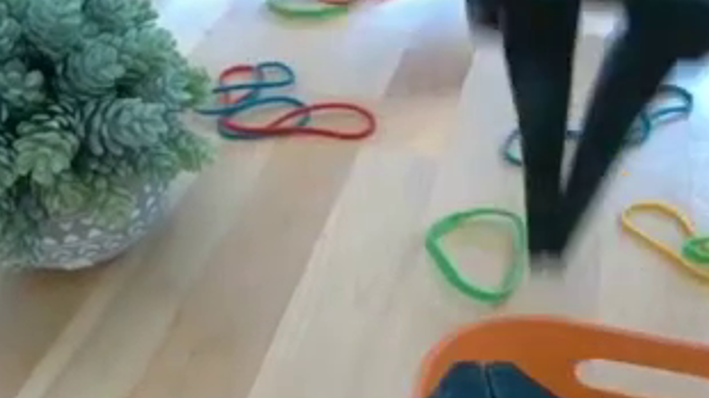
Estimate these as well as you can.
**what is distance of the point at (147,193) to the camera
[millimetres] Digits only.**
347

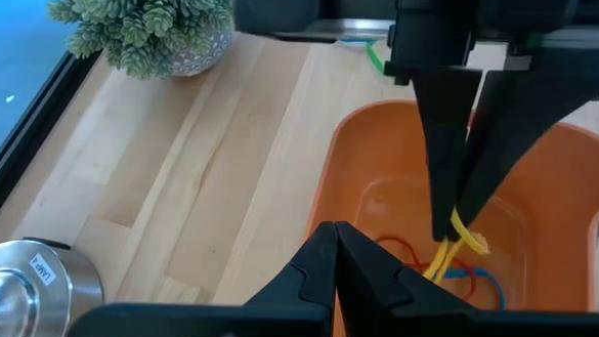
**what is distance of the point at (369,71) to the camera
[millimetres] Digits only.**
305

